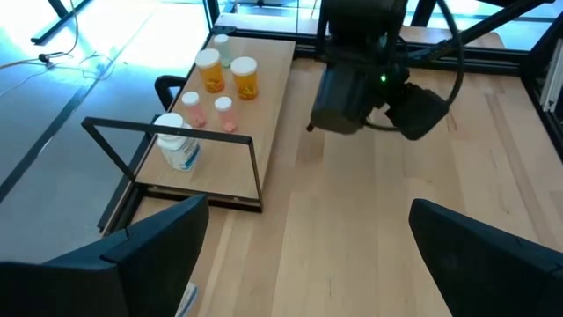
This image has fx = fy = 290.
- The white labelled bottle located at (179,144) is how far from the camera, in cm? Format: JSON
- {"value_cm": 40.0}
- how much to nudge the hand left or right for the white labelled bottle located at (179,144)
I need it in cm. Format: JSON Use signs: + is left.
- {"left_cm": 15.8}
